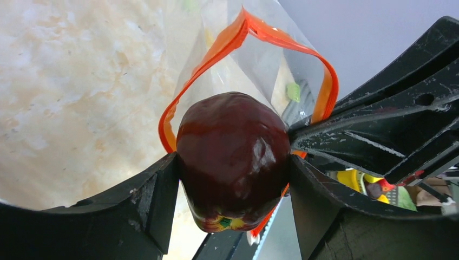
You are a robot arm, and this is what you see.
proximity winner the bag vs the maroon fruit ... The maroon fruit
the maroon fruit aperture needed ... 62 millimetres
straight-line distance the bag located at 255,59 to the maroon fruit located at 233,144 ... 447 millimetres
